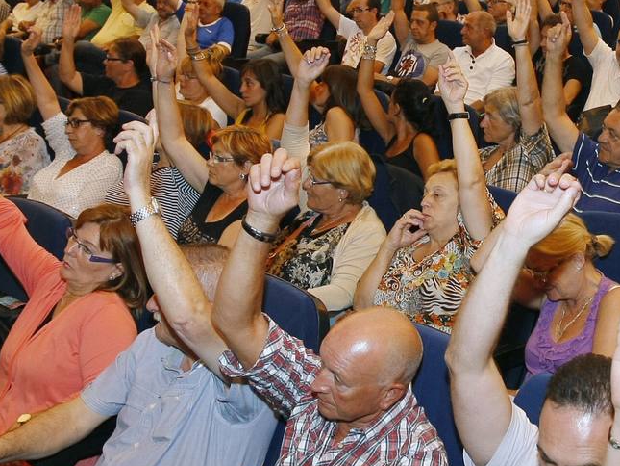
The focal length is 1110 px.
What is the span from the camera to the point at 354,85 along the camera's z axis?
16.8ft

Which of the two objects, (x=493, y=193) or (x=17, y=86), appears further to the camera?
(x=17, y=86)

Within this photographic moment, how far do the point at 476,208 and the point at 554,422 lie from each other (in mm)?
1535

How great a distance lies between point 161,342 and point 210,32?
5399 millimetres

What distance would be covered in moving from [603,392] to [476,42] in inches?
184

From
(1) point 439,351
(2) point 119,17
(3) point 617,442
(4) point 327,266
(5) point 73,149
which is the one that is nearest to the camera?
(3) point 617,442

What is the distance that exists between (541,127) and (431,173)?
1.02 m

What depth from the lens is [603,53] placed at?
587 centimetres

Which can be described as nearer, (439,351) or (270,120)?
(439,351)

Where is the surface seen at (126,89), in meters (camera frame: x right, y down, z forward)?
(-1.02, -0.81, 6.43)

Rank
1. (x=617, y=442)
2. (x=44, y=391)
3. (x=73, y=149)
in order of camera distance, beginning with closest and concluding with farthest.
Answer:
(x=617, y=442) < (x=44, y=391) < (x=73, y=149)

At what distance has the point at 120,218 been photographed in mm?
3132

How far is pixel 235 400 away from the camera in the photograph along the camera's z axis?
2.64 meters

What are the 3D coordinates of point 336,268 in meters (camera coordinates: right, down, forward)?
(0.10, 0.12, 3.80)

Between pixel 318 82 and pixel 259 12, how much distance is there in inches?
148

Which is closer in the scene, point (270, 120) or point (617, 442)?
point (617, 442)

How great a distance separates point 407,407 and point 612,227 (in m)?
1.44

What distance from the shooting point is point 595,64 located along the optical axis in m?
5.91

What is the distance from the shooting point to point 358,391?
7.39 feet

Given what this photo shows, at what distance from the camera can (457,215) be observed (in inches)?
137

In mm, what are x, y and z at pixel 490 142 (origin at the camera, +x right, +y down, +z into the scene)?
(777, -391, 4696)

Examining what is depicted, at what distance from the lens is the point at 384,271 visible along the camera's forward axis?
3.54 metres

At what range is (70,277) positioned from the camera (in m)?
3.15
